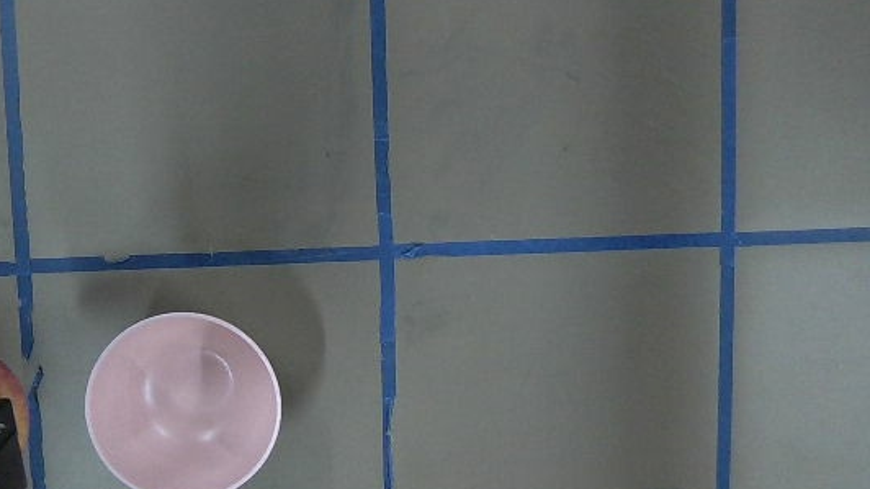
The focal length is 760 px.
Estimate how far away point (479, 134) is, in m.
0.51
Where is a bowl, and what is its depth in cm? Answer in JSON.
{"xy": [180, 394], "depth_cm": 51.8}
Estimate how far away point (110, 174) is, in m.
0.50
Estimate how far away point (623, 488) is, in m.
0.53
